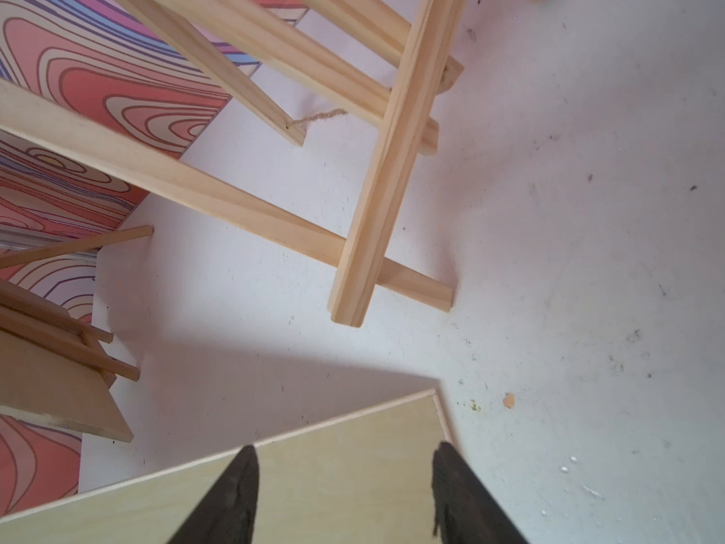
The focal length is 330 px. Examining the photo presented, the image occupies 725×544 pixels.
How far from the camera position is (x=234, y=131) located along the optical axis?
1.364 ft

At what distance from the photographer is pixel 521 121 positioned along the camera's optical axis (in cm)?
20.3

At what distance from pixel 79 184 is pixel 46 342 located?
1.032 feet

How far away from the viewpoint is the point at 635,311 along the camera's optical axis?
15.8cm

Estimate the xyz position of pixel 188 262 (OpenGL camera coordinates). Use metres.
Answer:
(-0.245, 0.012, -0.445)

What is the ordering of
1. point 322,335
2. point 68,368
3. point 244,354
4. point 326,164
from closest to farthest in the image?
point 322,335 < point 326,164 < point 244,354 < point 68,368

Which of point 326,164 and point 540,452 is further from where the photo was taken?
point 326,164

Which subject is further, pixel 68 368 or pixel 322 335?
pixel 68 368

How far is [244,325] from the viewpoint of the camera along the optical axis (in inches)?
13.57

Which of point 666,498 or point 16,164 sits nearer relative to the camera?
point 666,498

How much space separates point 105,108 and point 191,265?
0.257 metres

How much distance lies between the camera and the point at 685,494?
137mm

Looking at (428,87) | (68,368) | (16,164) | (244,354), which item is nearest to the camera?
(428,87)

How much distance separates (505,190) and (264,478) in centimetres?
27.8

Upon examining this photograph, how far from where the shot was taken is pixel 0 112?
0.104 m

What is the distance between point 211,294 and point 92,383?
19.9 cm

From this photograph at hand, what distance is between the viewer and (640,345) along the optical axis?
154mm

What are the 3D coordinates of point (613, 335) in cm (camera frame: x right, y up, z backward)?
(11.9, -2.8, -16.0)

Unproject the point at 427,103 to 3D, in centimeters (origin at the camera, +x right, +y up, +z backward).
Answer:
(2.7, 6.6, -13.9)

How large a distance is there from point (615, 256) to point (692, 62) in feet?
0.295

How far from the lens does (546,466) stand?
0.544ft

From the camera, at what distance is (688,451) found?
0.139 meters

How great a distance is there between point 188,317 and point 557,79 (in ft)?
1.455
